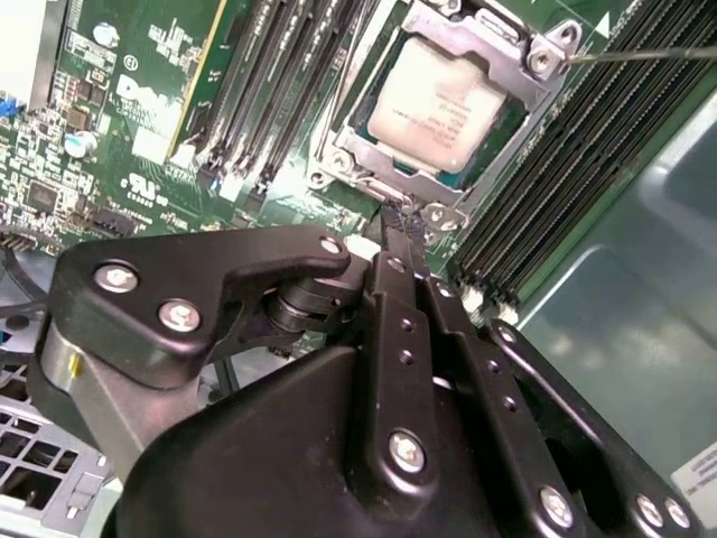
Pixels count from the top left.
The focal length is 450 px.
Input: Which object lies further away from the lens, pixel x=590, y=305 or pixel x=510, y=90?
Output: pixel x=590, y=305
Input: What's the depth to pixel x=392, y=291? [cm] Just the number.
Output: 10.7
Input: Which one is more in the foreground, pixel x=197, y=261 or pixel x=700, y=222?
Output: pixel x=197, y=261
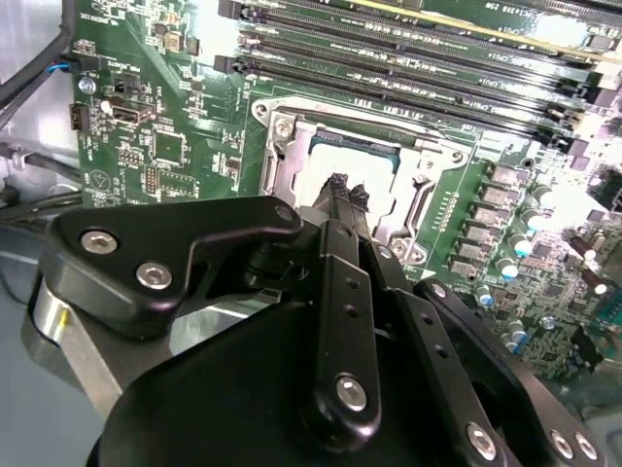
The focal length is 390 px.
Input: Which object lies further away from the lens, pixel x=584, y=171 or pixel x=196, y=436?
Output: pixel x=584, y=171
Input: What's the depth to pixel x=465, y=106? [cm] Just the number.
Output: 16.7
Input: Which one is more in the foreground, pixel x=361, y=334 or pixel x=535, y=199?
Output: pixel x=361, y=334
